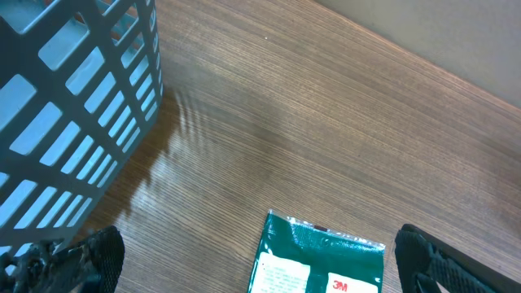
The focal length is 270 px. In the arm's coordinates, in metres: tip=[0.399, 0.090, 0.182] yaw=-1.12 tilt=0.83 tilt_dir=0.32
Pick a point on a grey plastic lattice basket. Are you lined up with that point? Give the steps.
Grey plastic lattice basket: pixel (82, 85)
Going straight down, the gripper lands at: (231, 245)
Error right in the image: about -0.094 m
Error up in the image: about 0.079 m
Image right, in the arm's axes = (cos(yaw), sin(yaw)) = (cos(-1.12), sin(-1.12)) = (0.436, -0.900)
Image up, in the arm's axes = (-sin(yaw), cos(yaw)) = (0.900, 0.436)
Move = error right * image right + error up * image up = -0.094 * (0.436, -0.900) + 0.079 * (0.900, 0.436) = (0.030, 0.119) m
Goal = tip + move = (0.399, 0.090) + (0.030, 0.119) = (0.429, 0.209) m
Distance to move = sqrt(0.030^2 + 0.119^2) = 0.123 m
Lined up (within 0.02 m)? 0.123 >= 0.02, so no
